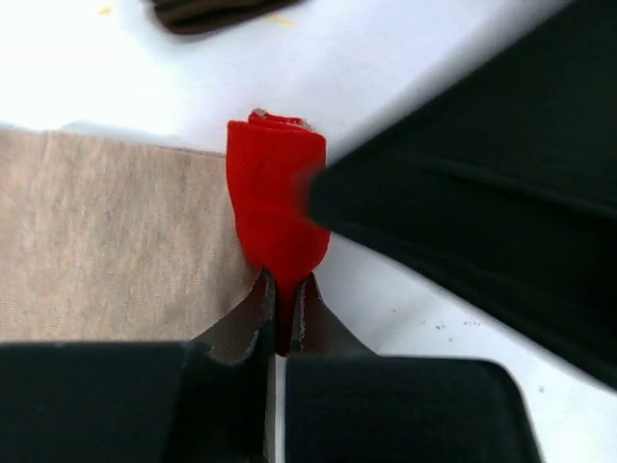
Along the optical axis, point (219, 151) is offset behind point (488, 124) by 9cm.
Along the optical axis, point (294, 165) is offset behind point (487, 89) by 6cm.
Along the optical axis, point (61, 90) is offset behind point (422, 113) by 7cm.
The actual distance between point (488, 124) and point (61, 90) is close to 15cm.
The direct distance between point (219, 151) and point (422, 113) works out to 10cm.
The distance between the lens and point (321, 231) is 14cm.
